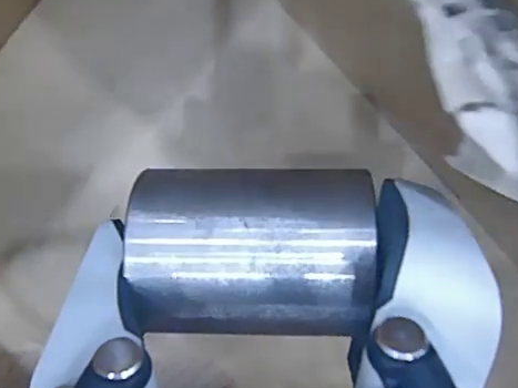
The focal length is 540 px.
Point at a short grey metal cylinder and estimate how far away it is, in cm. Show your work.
Position in the image: (250, 281)
Edges: (122, 253), (377, 253)
Span in the image = 377 − 122 = 255 px
Physical span ≈ 5.1 cm
Depth = focal length × physical span / span in the image = 540 × 5.1 / 255 = 10.8 cm
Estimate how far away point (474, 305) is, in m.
0.093
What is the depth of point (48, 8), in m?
0.209
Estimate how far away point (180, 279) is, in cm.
11.0
